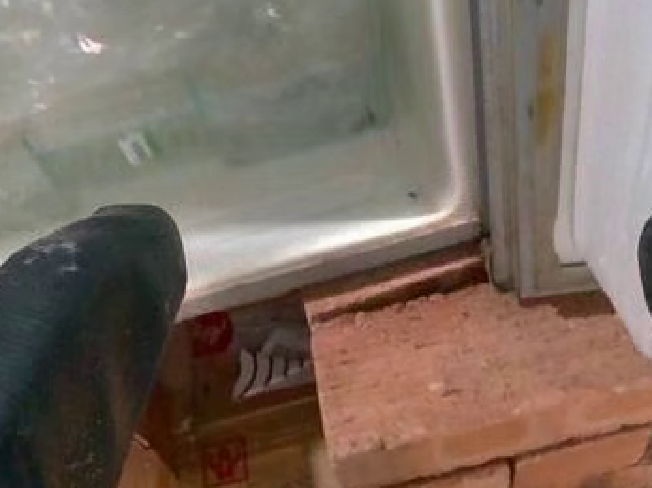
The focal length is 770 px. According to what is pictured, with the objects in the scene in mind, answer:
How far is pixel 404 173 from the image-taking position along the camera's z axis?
1.585 feet

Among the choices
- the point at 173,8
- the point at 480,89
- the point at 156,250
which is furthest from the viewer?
the point at 173,8

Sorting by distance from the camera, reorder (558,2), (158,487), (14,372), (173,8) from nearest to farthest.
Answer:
(14,372) → (558,2) → (173,8) → (158,487)

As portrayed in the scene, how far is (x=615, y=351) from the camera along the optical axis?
16.95 inches

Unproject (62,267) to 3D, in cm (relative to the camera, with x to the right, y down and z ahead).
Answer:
(-2.5, 0.2, 7.4)

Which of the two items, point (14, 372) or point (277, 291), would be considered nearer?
point (14, 372)

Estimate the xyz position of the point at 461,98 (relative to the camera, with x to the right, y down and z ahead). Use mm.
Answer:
(67, -72, 376)

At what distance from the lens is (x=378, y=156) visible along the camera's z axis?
497 mm

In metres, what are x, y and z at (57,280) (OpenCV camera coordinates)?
(-0.025, 0.003, 0.072)

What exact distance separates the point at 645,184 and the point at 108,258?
0.796 ft

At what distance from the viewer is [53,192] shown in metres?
0.511

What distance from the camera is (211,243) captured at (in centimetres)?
47.9

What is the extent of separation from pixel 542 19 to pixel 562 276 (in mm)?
172

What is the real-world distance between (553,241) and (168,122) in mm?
247

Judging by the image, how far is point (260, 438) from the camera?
0.658m

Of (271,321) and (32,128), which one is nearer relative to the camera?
(32,128)

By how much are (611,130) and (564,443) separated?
0.838ft

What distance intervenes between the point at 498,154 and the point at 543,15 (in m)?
0.090

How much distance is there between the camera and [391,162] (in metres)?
0.491

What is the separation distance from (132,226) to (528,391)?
1.245 ft

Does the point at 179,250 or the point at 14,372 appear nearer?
the point at 14,372

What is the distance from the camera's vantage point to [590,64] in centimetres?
28.6

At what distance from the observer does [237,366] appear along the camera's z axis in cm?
69.9
